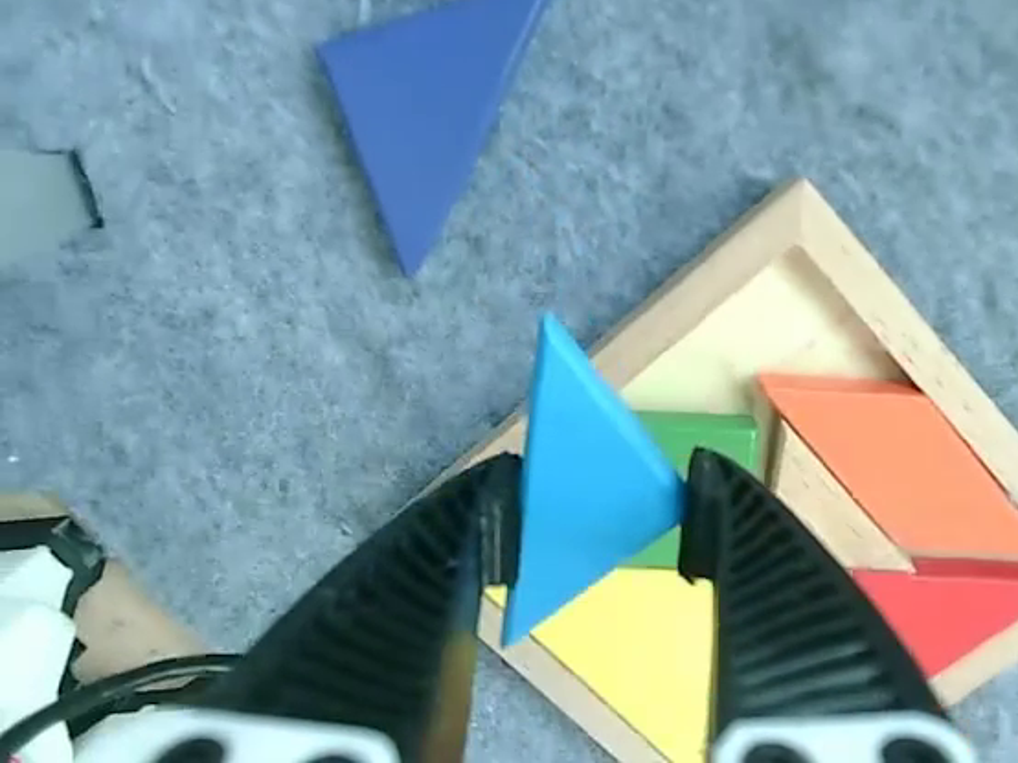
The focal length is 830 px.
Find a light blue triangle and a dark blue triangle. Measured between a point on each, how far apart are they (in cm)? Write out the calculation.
Light blue triangle: at (588, 469), depth ≈ 11.6 cm
Dark blue triangle: at (432, 102), depth ≈ 15.2 cm
Offset in the image plane ≈ 6.8 cm
Depth offset = 15.2 − 11.6 = 3.6 cm
Total distance = √(offset in the image plane² + depth offset²) = √(6.8² + 3.6²) = 7.7 cm
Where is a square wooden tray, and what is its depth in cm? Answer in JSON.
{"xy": [818, 219], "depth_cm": 15.9}
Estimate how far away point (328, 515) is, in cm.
18.9
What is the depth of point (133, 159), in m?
0.165
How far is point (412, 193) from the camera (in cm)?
15.8
